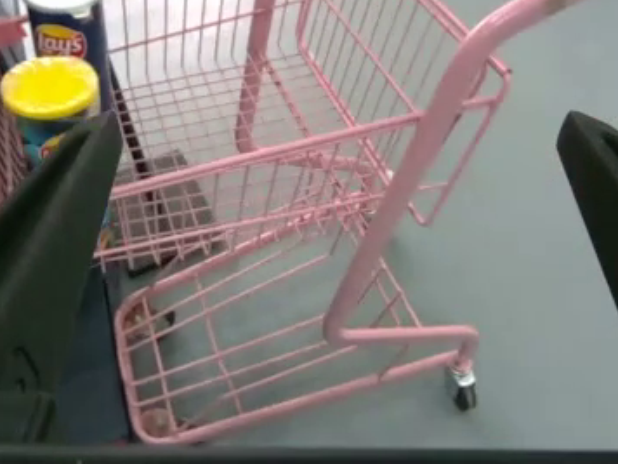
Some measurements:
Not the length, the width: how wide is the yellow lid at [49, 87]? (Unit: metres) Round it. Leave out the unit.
0.07
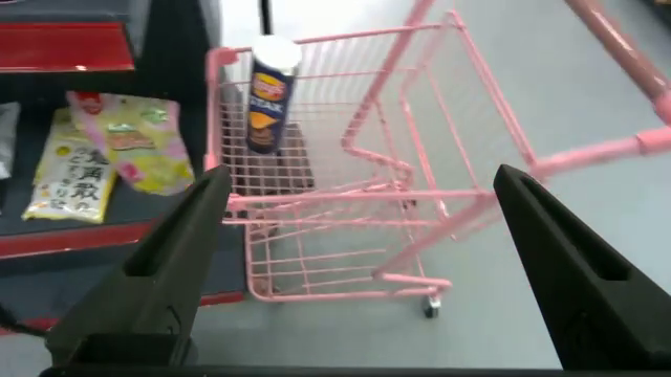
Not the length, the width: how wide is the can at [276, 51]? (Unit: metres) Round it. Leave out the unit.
0.06
